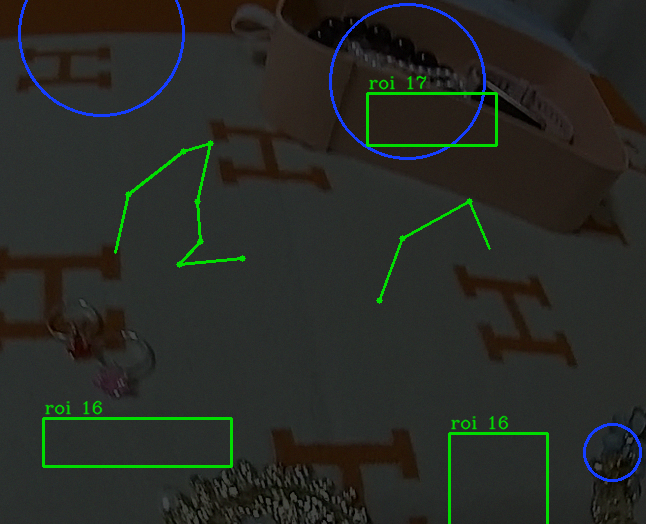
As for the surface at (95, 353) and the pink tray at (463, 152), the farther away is the pink tray at (463, 152).
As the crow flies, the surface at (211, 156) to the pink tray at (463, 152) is 0.107 metres.
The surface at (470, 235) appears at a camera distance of 0.255 metres.
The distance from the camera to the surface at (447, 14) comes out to 0.331 metres.
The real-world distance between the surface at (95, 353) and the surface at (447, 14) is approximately 0.282 metres.
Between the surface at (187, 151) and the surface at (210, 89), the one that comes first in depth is the surface at (187, 151).
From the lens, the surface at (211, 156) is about 0.243 metres away.
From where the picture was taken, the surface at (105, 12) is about 0.318 metres away.
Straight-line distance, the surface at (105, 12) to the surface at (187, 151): 0.146 metres.
